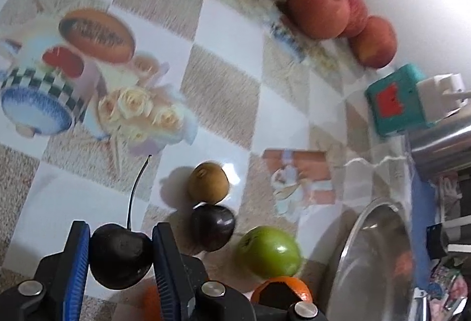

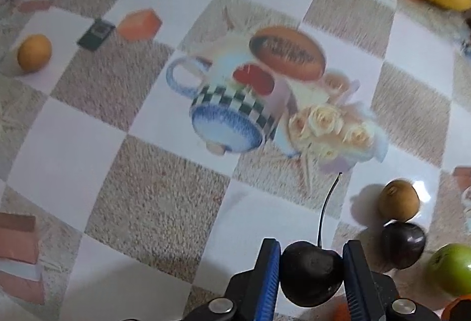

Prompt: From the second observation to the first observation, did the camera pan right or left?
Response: right

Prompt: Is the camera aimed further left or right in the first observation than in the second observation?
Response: right

